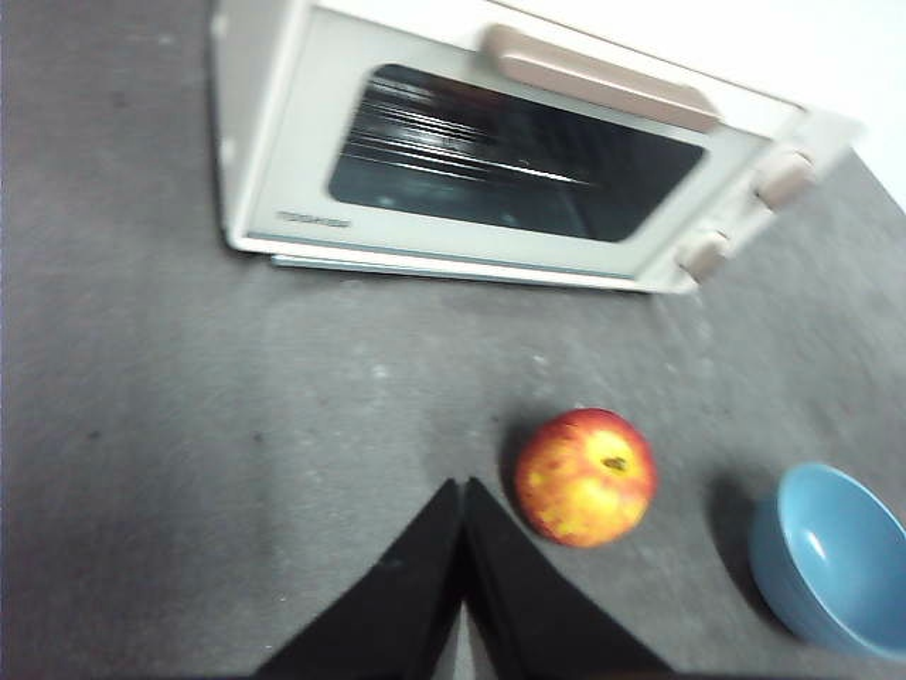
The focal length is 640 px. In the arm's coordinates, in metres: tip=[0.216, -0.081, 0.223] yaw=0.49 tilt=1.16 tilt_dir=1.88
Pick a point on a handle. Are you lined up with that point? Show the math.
Handle: at (542, 64)
Going straight down, the gripper lands: below the picture
Error right in the picture ≈ 0.034 m
Error up in the picture ≈ 0.212 m
Picture right, in the arm's axes = (cos(yaw), sin(yaw)) = (cos(0.49), sin(0.49)) = (0.882, 0.471)
Picture up, in the arm's axes = (-sin(yaw), cos(yaw)) = (-0.471, 0.882)
Move = error right × picture right + error up × picture up = 0.034 × (0.882, 0.471) + 0.212 × (-0.471, 0.882) = (-0.070, 0.203) m
New position = tip + move = (0.216, -0.081) + (-0.070, 0.203) = (0.146, 0.122) m
Length of the move = √((-0.070)² + 0.203²) = 0.215 m
Lined up (within 0.02 m)? 0.215 ≥ 0.02, so no
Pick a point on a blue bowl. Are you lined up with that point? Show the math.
Blue bowl: at (826, 541)
Going straight down, the gripper lands: below the picture
Error right in the picture ≈ 0.356 m
Error up in the picture ≈ 0.148 m
Picture right, in the arm's axes = (cos(yaw), sin(yaw)) = (cos(0.49), sin(0.49)) = (0.882, 0.471)
Picture up, in the arm's axes = (-sin(yaw), cos(yaw)) = (-0.471, 0.882)
Move = error right × picture right + error up × picture up = 0.356 × (0.882, 0.471) + 0.148 × (-0.471, 0.882) = (0.244, 0.298) m
New position = tip + move = (0.216, -0.081) + (0.244, 0.298) = (0.460, 0.217) m
Length of the move = √(0.244² + 0.298²) = 0.385 m
Lined up (within 0.02 m)? 0.385 ≥ 0.02, so no
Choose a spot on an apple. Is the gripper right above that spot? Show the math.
Apple: at (586, 473)
Going straight down, the gripper lands: below the picture
Error right in the picture ≈ 0.129 m
Error up in the picture ≈ 0.119 m
Picture right, in the arm's axes = (cos(yaw), sin(yaw)) = (cos(0.49), sin(0.49)) = (0.882, 0.471)
Picture up, in the arm's axes = (-sin(yaw), cos(yaw)) = (-0.471, 0.882)
Move = error right × picture right + error up × picture up = 0.129 × (0.882, 0.471) + 0.119 × (-0.471, 0.882) = (0.058, 0.166) m
New position = tip + move = (0.216, -0.081) + (0.058, 0.166) = (0.274, 0.085) m
Length of the move = √(0.058² + 0.166²) = 0.176 m
Lined up (within 0.02 m)? 0.176 ≥ 0.02, so no
